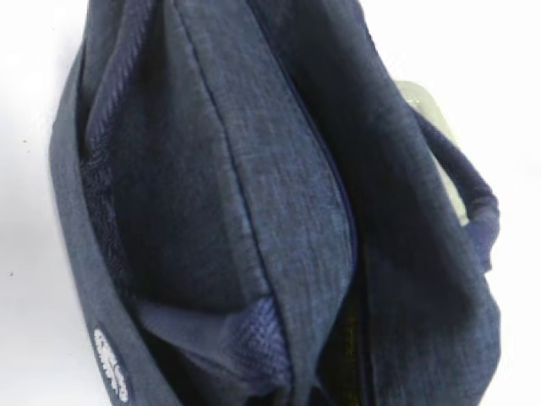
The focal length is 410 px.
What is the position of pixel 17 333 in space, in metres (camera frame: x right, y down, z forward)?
(-0.150, 0.086, 0.249)

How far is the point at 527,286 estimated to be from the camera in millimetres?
386

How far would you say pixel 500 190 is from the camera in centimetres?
40.4

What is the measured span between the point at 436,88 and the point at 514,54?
126 millimetres

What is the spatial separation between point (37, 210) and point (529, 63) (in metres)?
0.504

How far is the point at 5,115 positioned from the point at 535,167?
47.0 centimetres

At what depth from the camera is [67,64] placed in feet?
0.965

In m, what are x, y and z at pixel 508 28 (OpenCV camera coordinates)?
(0.265, -0.179, 0.467)

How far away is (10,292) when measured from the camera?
253mm

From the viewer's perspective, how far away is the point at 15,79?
0.283 meters

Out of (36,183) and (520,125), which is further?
(520,125)

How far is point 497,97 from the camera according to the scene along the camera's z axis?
0.435m

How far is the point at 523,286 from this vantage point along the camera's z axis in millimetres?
385

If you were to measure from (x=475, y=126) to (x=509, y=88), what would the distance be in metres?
0.073

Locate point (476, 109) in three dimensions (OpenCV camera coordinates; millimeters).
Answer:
(206, -80, 421)

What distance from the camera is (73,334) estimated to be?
256 mm

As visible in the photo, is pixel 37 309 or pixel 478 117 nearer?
pixel 37 309

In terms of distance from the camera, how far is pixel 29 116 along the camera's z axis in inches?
10.96

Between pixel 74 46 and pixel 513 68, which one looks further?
pixel 513 68

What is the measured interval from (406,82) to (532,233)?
19.0cm

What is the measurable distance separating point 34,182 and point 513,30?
49.9 cm
